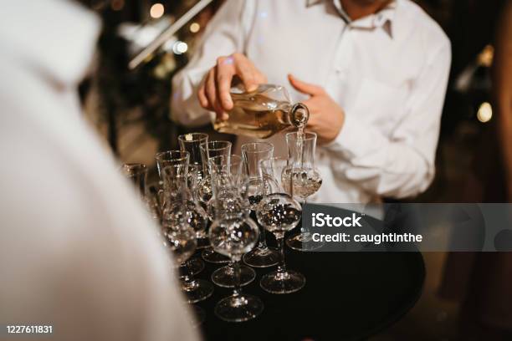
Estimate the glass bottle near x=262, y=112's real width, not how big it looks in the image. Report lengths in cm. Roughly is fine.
Roughly 8 centimetres.
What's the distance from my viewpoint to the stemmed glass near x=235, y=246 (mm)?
Roughly 915 millimetres.
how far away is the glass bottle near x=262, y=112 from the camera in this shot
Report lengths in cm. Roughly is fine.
Roughly 115 centimetres.
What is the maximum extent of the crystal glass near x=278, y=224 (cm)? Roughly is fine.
Roughly 17 centimetres.
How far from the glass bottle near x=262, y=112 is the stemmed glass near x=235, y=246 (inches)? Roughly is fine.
Roughly 12 inches.
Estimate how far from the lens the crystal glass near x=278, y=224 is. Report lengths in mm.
Roughly 994 millimetres.
